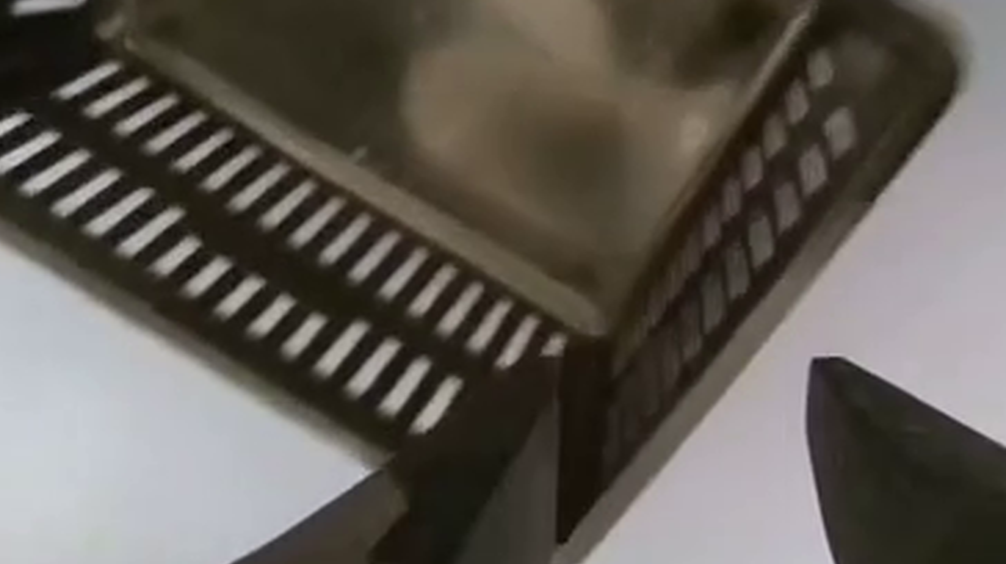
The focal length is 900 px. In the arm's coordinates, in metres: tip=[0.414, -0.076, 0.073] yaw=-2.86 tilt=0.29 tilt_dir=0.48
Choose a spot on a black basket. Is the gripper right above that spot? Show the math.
Black basket: at (415, 15)
Where the gripper would land: (731, 309)
Error right in the image ≈ -0.073 m
Error up in the image ≈ 0.033 m
Image right, in the arm's axes = (cos(yaw), sin(yaw)) = (cos(-2.86), sin(-2.86)) = (-0.961, -0.278)
Image up, in the arm's axes = (-sin(yaw), cos(yaw)) = (0.278, -0.961)
Move = error right * image right + error up * image up = -0.073 * (-0.961, -0.278) + 0.033 * (0.278, -0.961) = (0.079, -0.011) m
New position = tip + move = (0.414, -0.076) + (0.079, -0.011) = (0.493, -0.087) m
Distance to move = sqrt(0.079^2 + (-0.011)^2) = 0.080 m
Lined up (within 0.02 m)? 0.080 >= 0.02, so no
